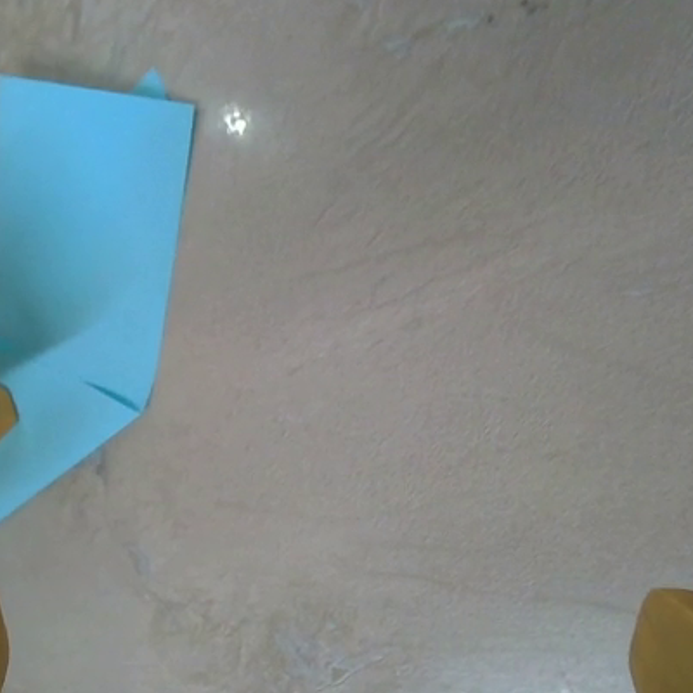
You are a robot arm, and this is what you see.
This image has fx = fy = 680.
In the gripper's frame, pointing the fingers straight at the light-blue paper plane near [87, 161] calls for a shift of 3.3 in to the left and 1.2 in up.
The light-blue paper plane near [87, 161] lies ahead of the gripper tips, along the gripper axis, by 7.2 in.
